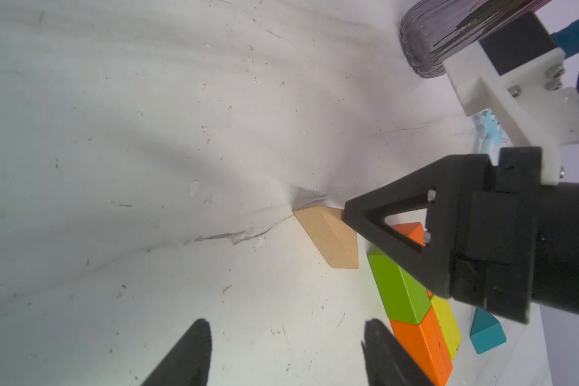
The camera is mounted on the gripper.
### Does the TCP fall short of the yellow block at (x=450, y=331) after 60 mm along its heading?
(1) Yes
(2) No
1

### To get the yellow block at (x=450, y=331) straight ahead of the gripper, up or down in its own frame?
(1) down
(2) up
1

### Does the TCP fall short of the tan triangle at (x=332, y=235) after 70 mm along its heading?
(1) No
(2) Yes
2

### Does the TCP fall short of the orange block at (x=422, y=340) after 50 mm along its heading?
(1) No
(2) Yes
2

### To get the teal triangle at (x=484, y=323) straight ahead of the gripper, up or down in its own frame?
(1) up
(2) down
2

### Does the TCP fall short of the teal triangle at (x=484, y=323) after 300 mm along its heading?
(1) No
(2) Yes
1

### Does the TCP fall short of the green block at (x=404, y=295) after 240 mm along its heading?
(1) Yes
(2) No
2

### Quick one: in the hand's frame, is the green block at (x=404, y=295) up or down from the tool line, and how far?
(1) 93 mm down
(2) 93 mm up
1

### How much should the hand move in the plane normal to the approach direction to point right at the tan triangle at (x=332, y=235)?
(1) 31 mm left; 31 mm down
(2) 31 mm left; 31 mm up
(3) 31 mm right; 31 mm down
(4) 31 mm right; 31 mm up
3

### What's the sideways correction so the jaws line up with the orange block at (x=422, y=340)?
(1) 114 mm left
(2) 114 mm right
2

